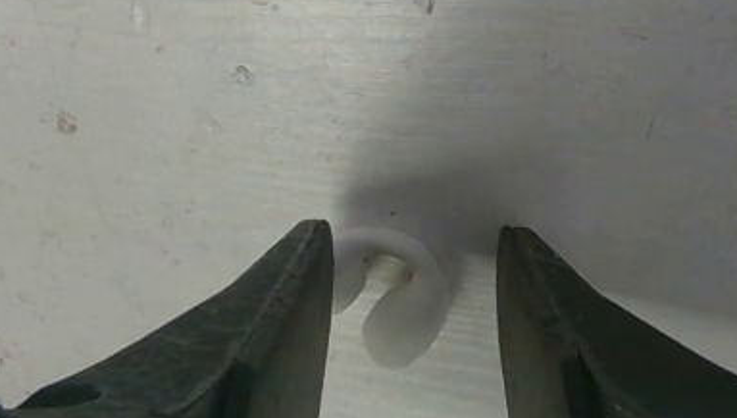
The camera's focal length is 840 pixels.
closest to lens, the spot at (101,230) or the spot at (324,287) ... the spot at (324,287)
the spot at (172,376) z distance from camera ... 0.08 m
shallower of the spot at (278,27) and the spot at (291,417) ... the spot at (291,417)
which nearer the spot at (291,332) or the spot at (310,76) ... the spot at (291,332)
measured distance the spot at (278,27) to the spot at (310,76) ... 0.01 m
